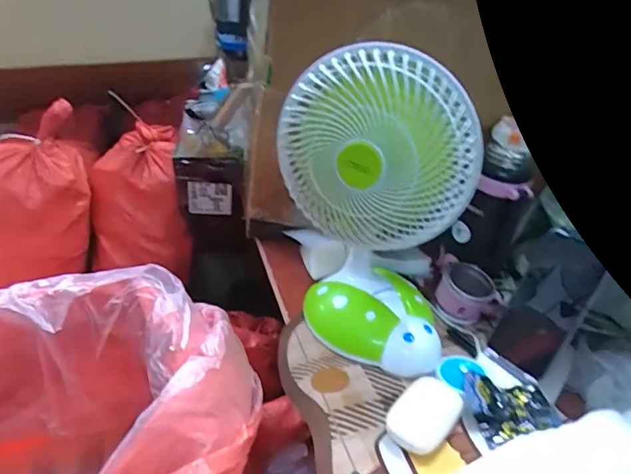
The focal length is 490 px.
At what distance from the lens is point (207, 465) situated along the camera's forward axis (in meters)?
0.441

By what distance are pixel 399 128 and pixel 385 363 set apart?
0.276 m

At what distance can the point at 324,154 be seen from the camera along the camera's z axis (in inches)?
19.78

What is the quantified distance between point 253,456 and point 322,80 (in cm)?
46.4

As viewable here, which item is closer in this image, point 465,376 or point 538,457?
point 538,457

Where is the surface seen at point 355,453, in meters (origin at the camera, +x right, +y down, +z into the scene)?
(0.039, 0.211, 0.481)

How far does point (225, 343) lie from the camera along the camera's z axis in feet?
1.659

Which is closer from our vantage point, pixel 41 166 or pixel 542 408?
pixel 542 408

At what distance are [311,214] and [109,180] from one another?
1.683ft

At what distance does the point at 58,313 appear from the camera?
49.3 centimetres

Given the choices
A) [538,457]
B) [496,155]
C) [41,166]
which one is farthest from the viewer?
[41,166]

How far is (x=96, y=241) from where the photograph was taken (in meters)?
0.957

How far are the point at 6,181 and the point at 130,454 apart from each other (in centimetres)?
60.8

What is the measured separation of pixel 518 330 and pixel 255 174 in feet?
1.419

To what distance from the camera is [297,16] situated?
2.040 ft

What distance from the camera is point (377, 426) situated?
1.663ft

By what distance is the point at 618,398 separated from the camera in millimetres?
519

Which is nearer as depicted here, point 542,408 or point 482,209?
point 542,408

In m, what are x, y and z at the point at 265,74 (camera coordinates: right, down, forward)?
(-0.068, -0.224, 0.678)

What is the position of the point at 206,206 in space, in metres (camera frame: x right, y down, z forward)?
(-0.188, -0.052, 0.846)

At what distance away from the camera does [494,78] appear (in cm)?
61.1

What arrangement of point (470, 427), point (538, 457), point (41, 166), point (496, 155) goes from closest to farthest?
point (538, 457) < point (470, 427) < point (496, 155) < point (41, 166)

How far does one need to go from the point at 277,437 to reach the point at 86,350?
0.251 meters
